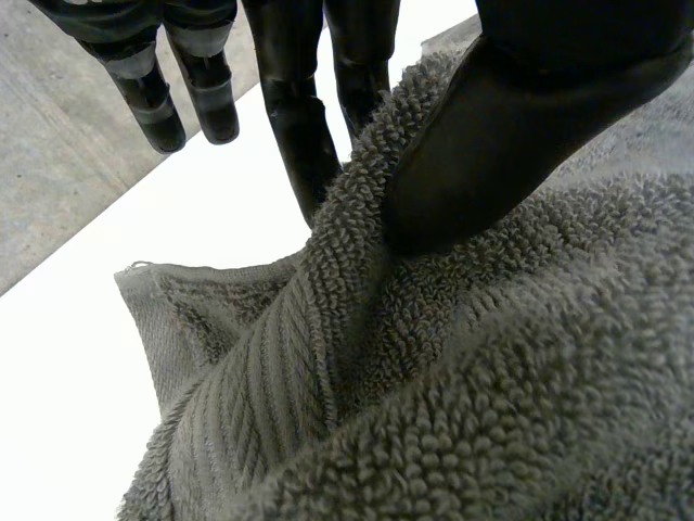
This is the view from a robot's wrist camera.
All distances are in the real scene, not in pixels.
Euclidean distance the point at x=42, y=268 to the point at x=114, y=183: 140 millimetres
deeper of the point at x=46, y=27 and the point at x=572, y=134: the point at x=46, y=27
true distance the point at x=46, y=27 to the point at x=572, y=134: 629 millimetres
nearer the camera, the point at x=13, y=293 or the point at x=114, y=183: the point at x=13, y=293
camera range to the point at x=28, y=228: 504 millimetres
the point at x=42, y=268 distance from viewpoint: 497 millimetres
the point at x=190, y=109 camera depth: 623 millimetres
